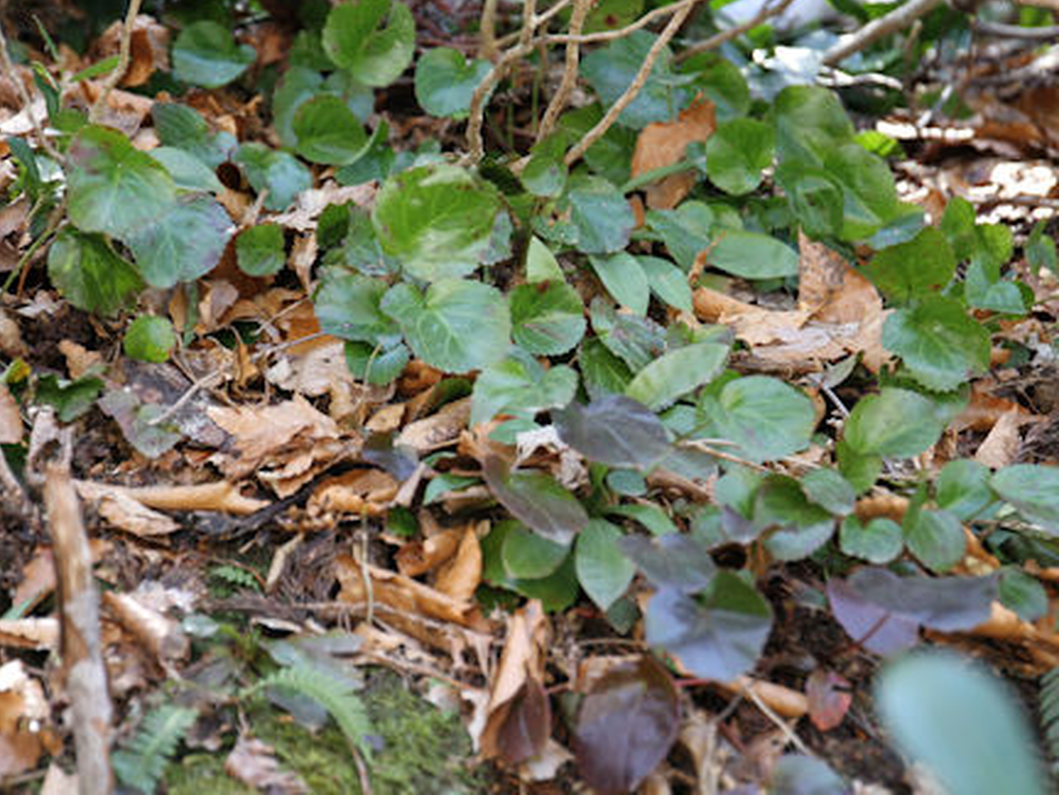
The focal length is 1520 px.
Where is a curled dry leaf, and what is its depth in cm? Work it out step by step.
Position in the image: (520, 690)
Edge pixels: (511, 764), (533, 602)
Span in pixels = √((533 − 511)² + (764 − 602)²) = 163 px
True span ≈ 6.8 cm
Distance = focal length × true span / span in pixels = 1520 × 6.8 / 163 = 63.4 cm
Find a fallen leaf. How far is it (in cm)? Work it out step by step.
Position in the image: (672, 150)
Edge pixels: (648, 204), (699, 99)
Span in pixels = √((699 − 648)² + (204 − 99)²) = 117 px
True span ≈ 7.1 cm
Distance = focal length × true span / span in pixels = 1520 × 7.1 / 117 = 92.2 cm
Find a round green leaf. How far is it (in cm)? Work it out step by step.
Position in the image: (452, 322)
Edge pixels: (381, 303), (508, 339)
Span in pixels = √((508 − 381)² + (339 − 303)²) = 132 px
True span ≈ 6.5 cm
Distance = focal length × true span / span in pixels = 1520 × 6.5 / 132 = 74.8 cm
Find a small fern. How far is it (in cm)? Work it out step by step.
Position in the image: (327, 700)
Edge pixels: (283, 668), (373, 732)
Span in pixels = √((373 − 283)² + (732 − 668)²) = 110 px
True span ≈ 4.5 cm
Distance = focal length × true span / span in pixels = 1520 × 4.5 / 110 = 62.2 cm
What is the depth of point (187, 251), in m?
0.767
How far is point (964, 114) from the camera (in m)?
1.145
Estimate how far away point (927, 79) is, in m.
1.166
